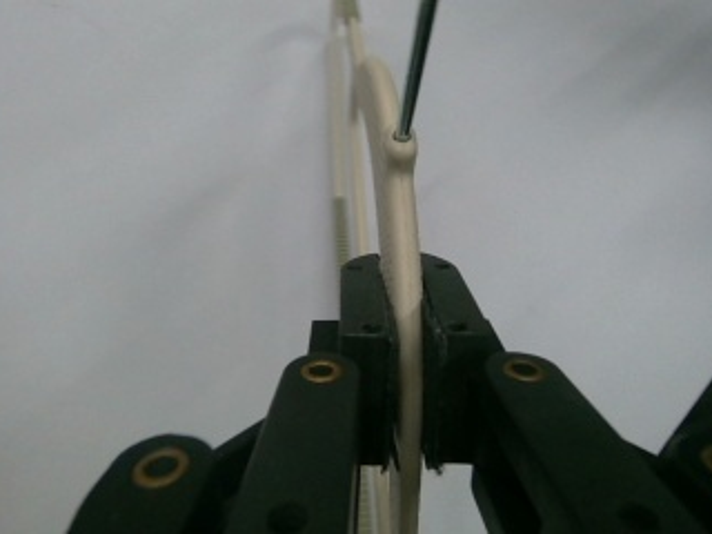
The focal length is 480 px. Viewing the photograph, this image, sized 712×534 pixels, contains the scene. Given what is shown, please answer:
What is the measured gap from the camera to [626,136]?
273mm

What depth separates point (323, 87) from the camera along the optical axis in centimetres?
27.7

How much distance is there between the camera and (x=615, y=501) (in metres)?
0.049

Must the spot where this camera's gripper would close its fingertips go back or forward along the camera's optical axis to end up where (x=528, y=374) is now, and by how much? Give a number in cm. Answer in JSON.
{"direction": "back", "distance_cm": 4.1}

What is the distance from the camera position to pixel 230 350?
0.656ft

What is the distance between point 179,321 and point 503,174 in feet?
0.576

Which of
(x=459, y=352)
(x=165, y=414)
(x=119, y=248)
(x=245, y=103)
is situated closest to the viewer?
(x=459, y=352)

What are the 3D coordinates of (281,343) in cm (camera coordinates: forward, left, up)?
(20.3, 3.2, -3.2)

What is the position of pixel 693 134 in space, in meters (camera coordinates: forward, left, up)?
(0.277, -0.191, 0.075)

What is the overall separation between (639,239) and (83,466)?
0.866ft

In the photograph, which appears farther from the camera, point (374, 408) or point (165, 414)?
point (165, 414)

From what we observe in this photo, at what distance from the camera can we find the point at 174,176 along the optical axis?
240 millimetres

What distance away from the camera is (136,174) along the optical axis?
9.45 inches

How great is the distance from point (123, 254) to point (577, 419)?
0.208 m

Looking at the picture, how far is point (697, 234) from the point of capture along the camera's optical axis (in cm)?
24.3

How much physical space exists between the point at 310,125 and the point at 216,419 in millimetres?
158

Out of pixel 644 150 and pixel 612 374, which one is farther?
pixel 644 150

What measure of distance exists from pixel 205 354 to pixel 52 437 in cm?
6.3

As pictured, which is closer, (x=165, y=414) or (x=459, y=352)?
(x=459, y=352)

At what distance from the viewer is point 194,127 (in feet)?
0.841

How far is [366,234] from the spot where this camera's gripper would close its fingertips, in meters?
0.114

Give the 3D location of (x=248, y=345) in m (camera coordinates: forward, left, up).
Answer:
(0.201, 0.045, -0.033)

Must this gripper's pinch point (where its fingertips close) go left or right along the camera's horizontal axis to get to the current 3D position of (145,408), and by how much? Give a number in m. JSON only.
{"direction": "left", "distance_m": 0.090}

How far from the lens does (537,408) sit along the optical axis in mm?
64

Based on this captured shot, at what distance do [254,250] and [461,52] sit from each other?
18.4 centimetres

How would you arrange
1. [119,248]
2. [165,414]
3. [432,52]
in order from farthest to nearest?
[432,52] → [119,248] → [165,414]

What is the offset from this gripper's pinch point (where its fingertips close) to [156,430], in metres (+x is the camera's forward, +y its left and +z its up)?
(0.069, 0.084, -0.055)
